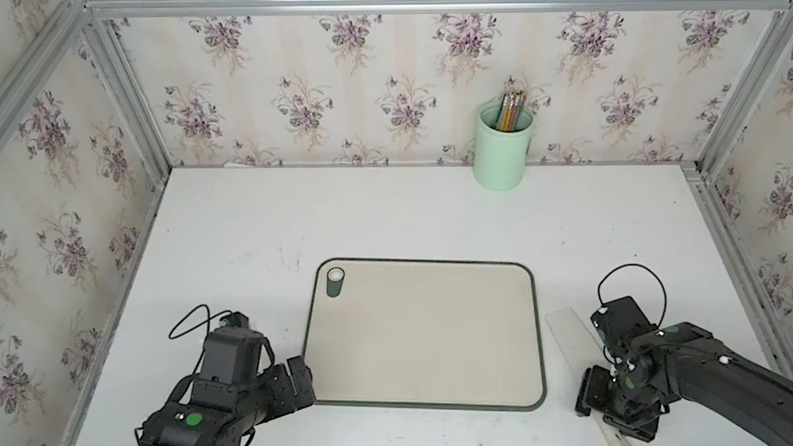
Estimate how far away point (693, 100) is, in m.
1.160
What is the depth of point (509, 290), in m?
1.027
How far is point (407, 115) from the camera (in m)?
1.185
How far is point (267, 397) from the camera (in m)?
0.722
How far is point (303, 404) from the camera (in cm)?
75.2
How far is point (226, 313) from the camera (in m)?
0.770
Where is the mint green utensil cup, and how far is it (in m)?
(500, 156), 1.140 m
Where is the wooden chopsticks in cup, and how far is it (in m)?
(511, 103), 1.106 m
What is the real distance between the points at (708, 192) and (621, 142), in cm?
22.2
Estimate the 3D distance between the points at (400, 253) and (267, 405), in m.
0.440
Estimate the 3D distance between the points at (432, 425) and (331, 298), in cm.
28.5
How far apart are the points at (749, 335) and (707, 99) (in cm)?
48.0
